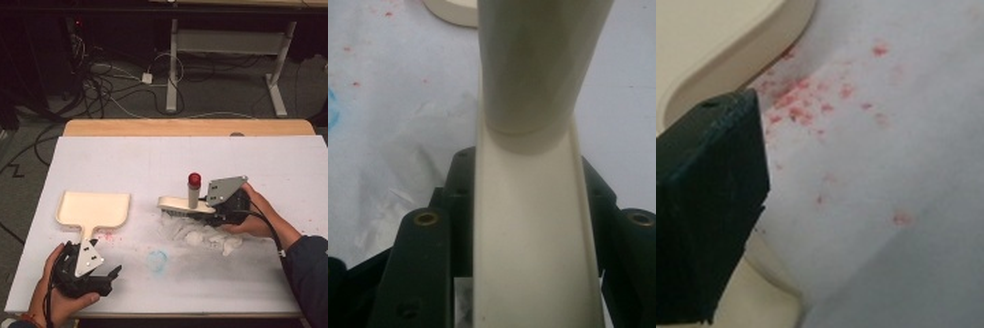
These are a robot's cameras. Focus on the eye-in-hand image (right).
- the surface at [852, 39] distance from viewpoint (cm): 15.8
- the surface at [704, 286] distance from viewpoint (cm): 8.1
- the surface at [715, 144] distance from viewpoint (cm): 8.6
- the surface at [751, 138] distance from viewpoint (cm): 10.0
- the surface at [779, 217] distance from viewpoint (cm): 13.9
